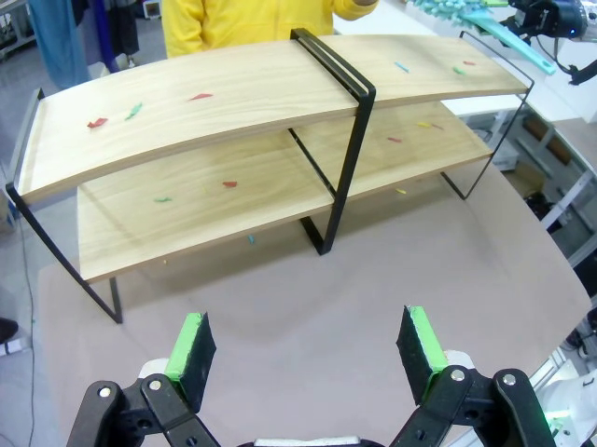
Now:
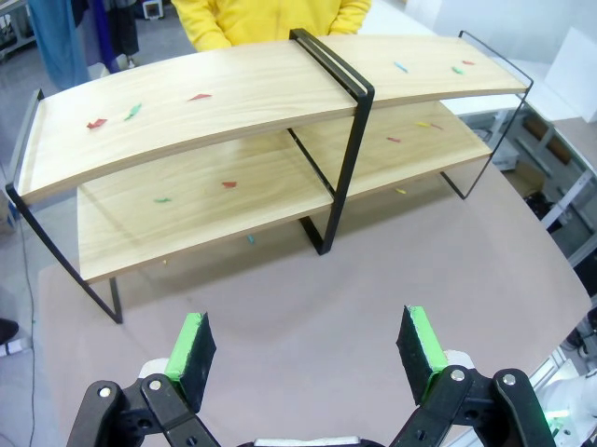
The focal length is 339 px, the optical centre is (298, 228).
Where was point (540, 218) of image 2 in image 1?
[540, 218]
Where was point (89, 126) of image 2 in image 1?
[89, 125]
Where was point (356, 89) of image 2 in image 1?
[358, 89]
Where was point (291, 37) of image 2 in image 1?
[292, 37]
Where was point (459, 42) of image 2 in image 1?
[460, 42]
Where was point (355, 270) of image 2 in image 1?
[356, 270]
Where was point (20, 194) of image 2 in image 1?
[20, 193]
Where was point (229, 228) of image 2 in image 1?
[230, 228]
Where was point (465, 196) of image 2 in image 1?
[465, 197]
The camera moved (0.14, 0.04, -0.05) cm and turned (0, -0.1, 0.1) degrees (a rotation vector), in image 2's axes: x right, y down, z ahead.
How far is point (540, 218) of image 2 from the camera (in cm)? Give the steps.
Same point in image 1: (540, 218)
Lens distortion: too large to triangulate
Estimated depth ~ 175.9 cm
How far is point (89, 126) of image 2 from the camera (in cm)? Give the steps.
Same point in image 1: (89, 125)
Lens distortion: too large to triangulate
Estimated depth ~ 32.3 cm
